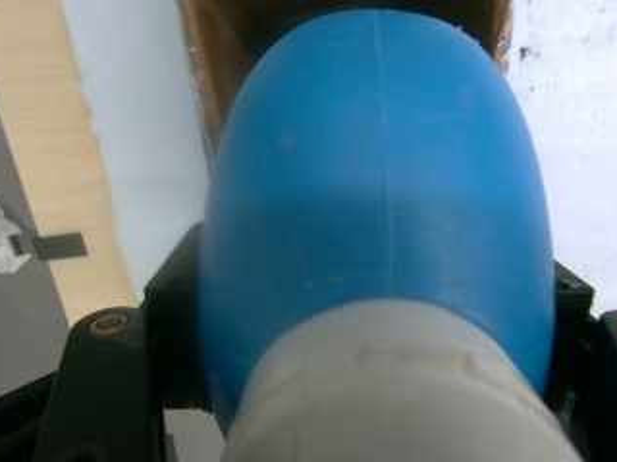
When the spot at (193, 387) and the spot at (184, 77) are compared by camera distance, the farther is the spot at (184, 77).
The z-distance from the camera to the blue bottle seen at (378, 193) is 67 millimetres.
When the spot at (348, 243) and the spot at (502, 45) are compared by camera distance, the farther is the spot at (502, 45).
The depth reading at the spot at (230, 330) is 70 millimetres.
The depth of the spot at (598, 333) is 73 millimetres.
